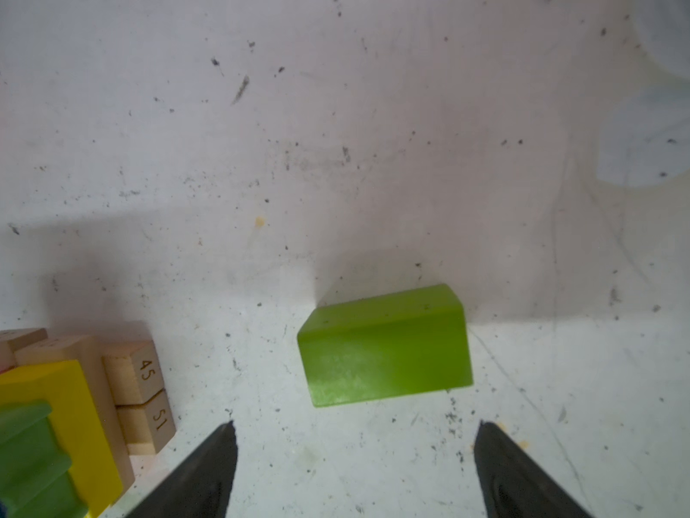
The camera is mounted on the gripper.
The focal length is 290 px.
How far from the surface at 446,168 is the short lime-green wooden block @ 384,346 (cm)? 7.1 cm
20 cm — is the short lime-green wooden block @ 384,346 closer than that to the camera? yes
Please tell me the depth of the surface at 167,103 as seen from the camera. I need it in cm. 13.0 cm
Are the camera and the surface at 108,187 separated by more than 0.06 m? yes
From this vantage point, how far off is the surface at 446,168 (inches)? 4.6 in
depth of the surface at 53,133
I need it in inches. 5.5 in
